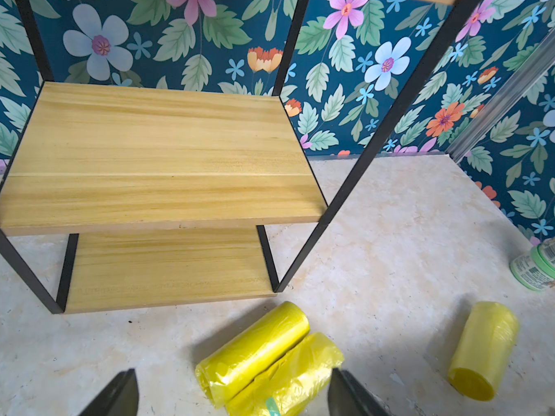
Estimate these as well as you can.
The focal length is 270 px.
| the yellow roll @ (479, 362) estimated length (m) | 0.139 |
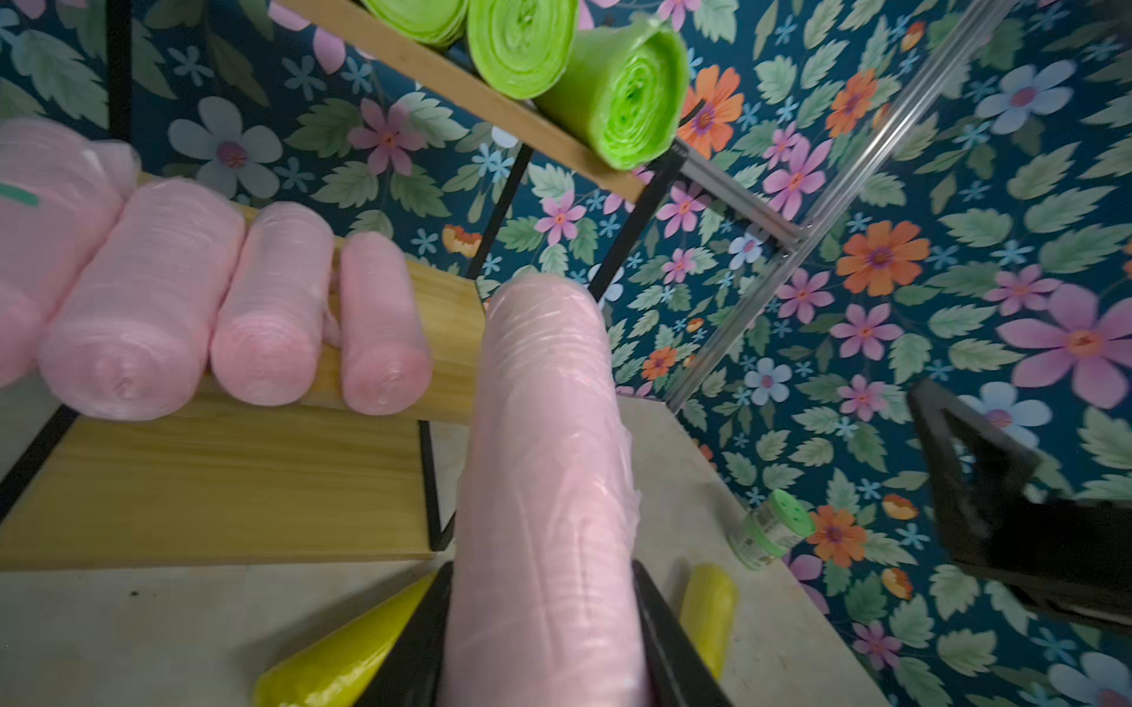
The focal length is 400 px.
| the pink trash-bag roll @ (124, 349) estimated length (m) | 0.130 |
